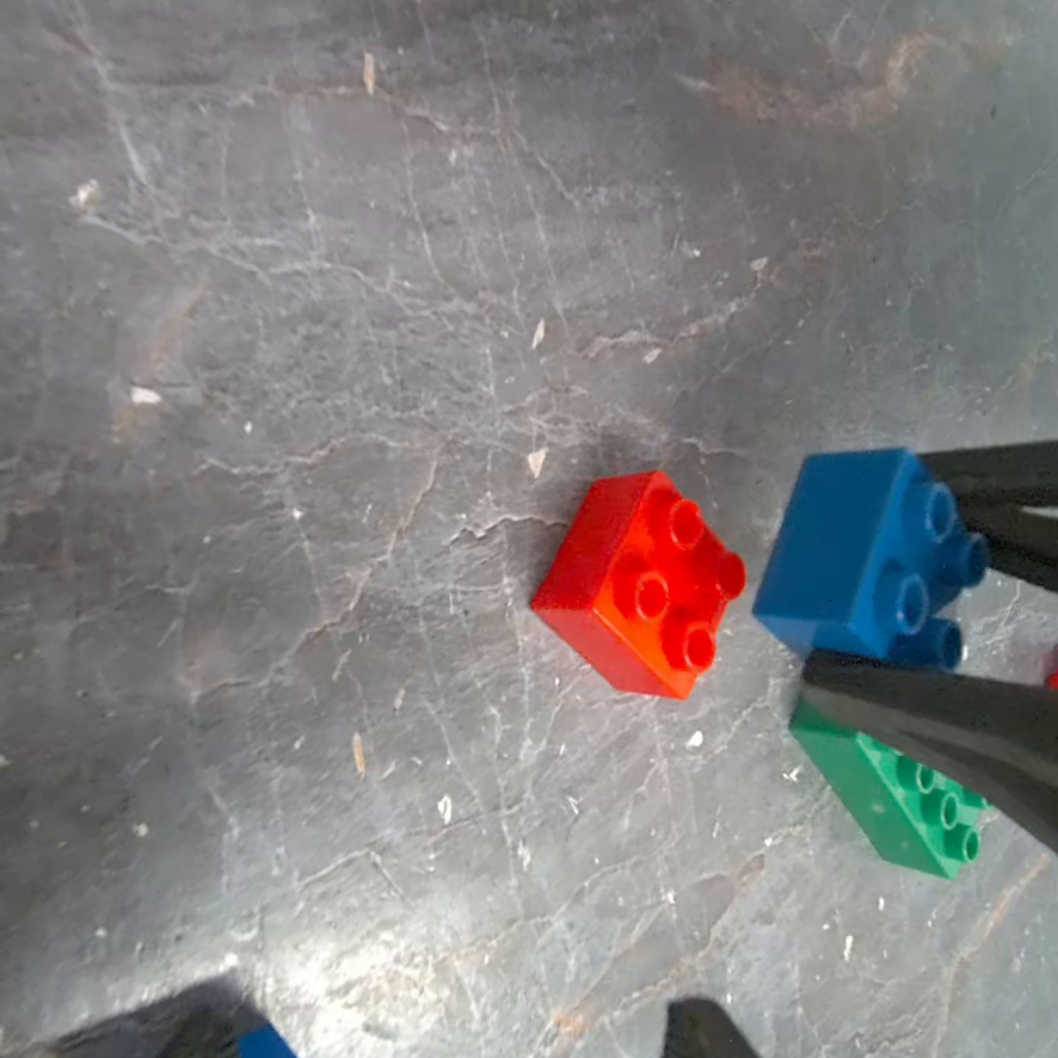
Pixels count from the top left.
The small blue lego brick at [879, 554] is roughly 0.034 m across.
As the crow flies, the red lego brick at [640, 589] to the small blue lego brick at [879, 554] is 0.041 m.
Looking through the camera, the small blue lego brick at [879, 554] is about 0.133 m away.
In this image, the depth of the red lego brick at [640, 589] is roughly 0.154 m.
